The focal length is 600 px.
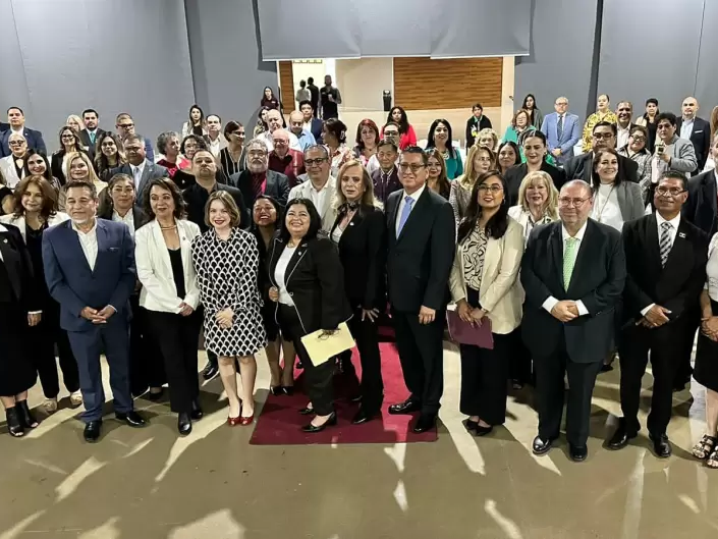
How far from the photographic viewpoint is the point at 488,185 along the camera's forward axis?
3093mm

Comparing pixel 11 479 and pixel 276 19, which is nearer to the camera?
pixel 11 479

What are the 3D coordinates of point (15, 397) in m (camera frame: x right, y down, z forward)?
(-2.13, 0.80, 3.86)

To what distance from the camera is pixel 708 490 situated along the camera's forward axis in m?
2.99

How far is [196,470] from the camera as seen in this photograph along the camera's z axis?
135 inches

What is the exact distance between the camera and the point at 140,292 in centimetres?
385

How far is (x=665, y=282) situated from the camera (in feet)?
9.69

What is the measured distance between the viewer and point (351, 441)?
358cm

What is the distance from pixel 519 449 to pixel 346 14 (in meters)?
8.79

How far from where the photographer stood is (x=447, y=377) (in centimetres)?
433

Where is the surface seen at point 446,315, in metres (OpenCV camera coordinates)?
(0.51, 0.27, 3.48)

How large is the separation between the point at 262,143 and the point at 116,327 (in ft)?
5.46

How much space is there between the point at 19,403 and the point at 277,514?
1934mm

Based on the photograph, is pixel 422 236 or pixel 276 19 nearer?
pixel 422 236

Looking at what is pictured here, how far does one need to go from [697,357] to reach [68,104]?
1029 cm

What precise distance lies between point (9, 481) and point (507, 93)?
49.9ft

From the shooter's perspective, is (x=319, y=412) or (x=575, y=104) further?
(x=575, y=104)

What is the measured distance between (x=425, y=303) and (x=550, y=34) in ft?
28.7

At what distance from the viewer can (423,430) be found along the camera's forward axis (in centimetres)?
361

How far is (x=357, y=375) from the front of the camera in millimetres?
4346

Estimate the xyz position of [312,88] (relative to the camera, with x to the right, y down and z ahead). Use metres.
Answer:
(-0.92, -3.58, 11.98)
